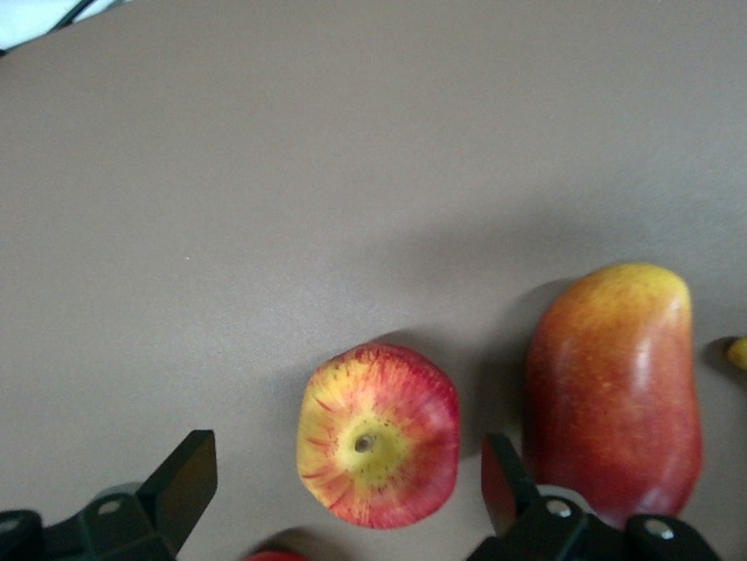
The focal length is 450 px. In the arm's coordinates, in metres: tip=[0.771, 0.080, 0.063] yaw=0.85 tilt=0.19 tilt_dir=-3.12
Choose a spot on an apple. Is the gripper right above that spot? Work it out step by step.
Apple: pixel (377, 449)
Where the gripper would land: (350, 454)
Error right in the image ~ 0.010 m
Error up in the image ~ 0.002 m
Image right, in the arm's axes = (cos(yaw), sin(yaw)) = (cos(0.85), sin(0.85)) = (0.660, 0.751)
Image up, in the arm's axes = (-sin(yaw), cos(yaw)) = (-0.751, 0.660)
Move = error right * image right + error up * image up = 0.010 * (0.660, 0.751) + 0.002 * (-0.751, 0.660) = (0.005, 0.009) m
Goal = tip + move = (0.771, 0.080) + (0.005, 0.009) = (0.776, 0.089) m
Distance to move = sqrt(0.005**2 + 0.009**2) = 0.010 m
Lined up (within 0.02 m)? 0.010 < 0.02, so yes
